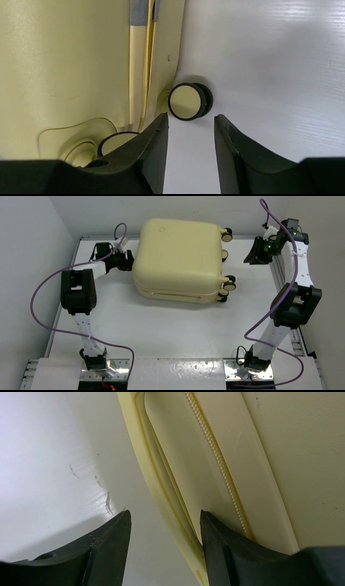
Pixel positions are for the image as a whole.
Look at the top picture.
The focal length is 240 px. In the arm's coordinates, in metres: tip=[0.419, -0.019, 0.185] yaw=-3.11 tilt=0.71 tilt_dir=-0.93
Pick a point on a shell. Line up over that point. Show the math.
Shell: at (66, 29)
Going straight down, the gripper lands at: (256, 63)
Offset right in the image ≈ -0.113 m
Offset up in the image ≈ 0.054 m
Image right, in the arm's axes = (cos(yaw), sin(yaw)) = (cos(-3.11), sin(-3.11)) = (-1.000, -0.032)
Image up, in the arm's axes = (-sin(yaw), cos(yaw)) = (0.032, -1.000)
Move = offset right * image right + offset up * image up = -0.113 * (-1.000, -0.032) + 0.054 * (0.032, -1.000) = (0.115, -0.050) m
Goal = tip + move = (0.419, -0.019) + (0.115, -0.050) = (0.534, -0.069) m
Distance to move = sqrt(0.115^2 + (-0.050)^2) = 0.125 m
Lined up already (within 0.02 m)? 0.125 >= 0.02, so no
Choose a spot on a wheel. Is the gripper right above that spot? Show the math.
Wheel: at (188, 102)
Going straight down, the gripper lands at: (256, 63)
Offset right in the image ≈ -0.081 m
Offset up in the image ≈ -0.052 m
Image right, in the arm's axes = (cos(yaw), sin(yaw)) = (cos(-3.11), sin(-3.11)) = (-1.000, -0.032)
Image up, in the arm's axes = (-sin(yaw), cos(yaw)) = (0.032, -1.000)
Move = offset right * image right + offset up * image up = -0.081 * (-1.000, -0.032) + (-0.052) * (0.032, -1.000) = (0.079, 0.055) m
Goal = tip + move = (0.419, -0.019) + (0.079, 0.055) = (0.498, 0.036) m
Distance to move = sqrt(0.079^2 + 0.055^2) = 0.096 m
Lined up (within 0.02 m)? 0.096 >= 0.02, so no
